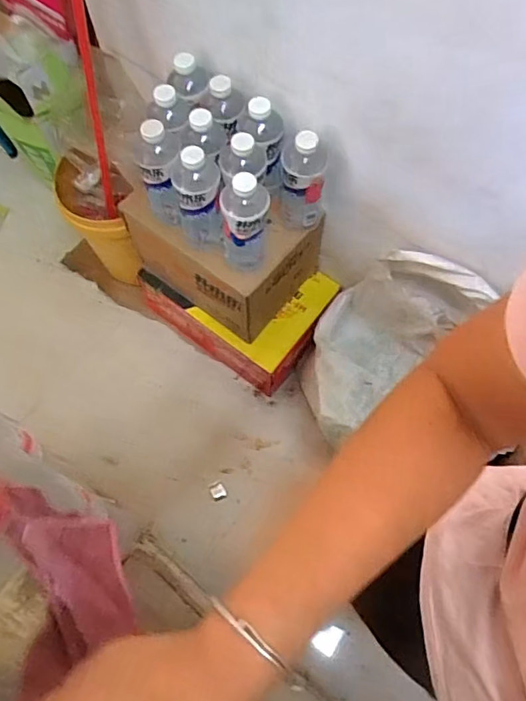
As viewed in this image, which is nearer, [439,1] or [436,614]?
[436,614]

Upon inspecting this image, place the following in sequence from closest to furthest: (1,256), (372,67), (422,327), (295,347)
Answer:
(372,67) → (422,327) → (295,347) → (1,256)

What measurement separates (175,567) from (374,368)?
2.034 feet

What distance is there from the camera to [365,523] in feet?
0.946

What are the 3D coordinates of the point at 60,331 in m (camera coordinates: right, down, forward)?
(-0.591, -0.055, 1.535)

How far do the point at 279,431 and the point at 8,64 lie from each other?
1164 millimetres

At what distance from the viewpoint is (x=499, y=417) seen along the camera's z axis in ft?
0.949

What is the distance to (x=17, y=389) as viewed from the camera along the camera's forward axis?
4.826ft

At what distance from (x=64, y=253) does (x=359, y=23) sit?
4.002 ft

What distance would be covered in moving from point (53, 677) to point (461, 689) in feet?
1.029

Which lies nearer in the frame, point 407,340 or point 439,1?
point 439,1

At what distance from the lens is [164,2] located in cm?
93.2

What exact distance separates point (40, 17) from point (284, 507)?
1362 mm

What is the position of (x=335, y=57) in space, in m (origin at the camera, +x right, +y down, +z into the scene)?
(0.112, -0.455, 0.796)

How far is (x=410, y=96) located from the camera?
0.739 metres

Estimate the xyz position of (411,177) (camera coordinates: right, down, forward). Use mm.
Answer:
(249, -290, 860)

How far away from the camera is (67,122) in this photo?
126.9cm

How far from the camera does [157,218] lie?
1.063 meters

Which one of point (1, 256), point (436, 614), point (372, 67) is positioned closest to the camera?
point (436, 614)

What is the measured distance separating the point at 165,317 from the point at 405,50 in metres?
0.951

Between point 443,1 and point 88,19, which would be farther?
point 88,19

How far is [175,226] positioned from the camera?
107.5 centimetres

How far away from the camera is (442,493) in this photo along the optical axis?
299 millimetres
